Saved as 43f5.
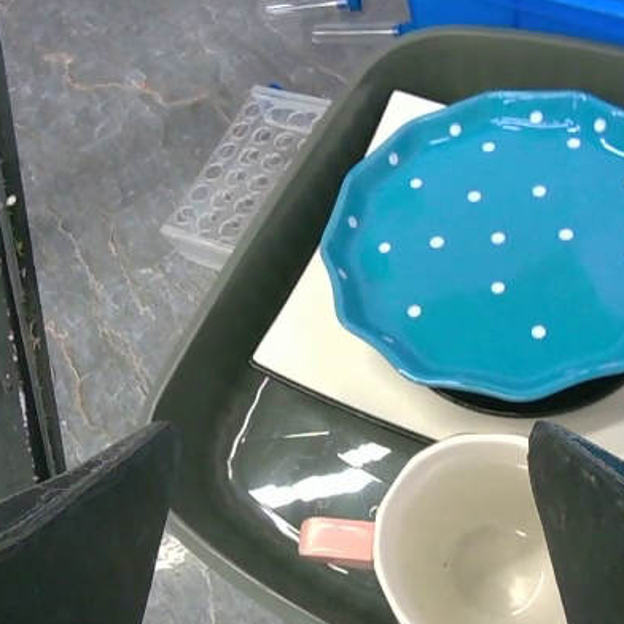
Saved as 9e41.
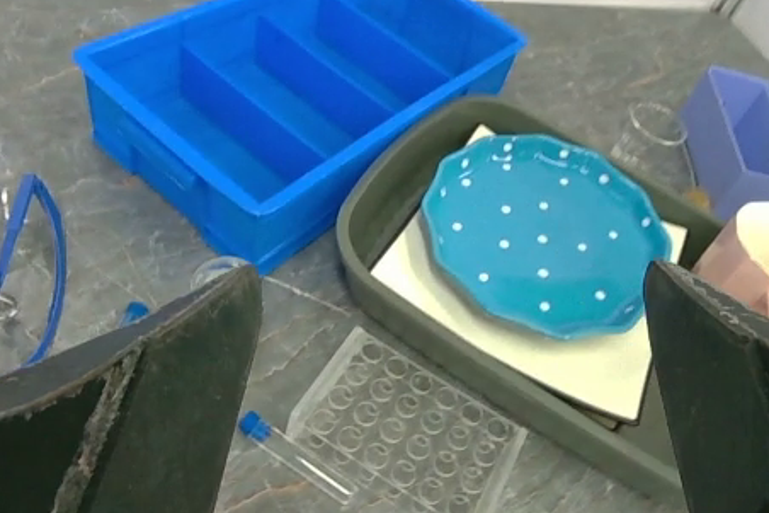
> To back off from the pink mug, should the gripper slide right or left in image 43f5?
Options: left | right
left
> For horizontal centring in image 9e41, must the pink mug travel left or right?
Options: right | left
left
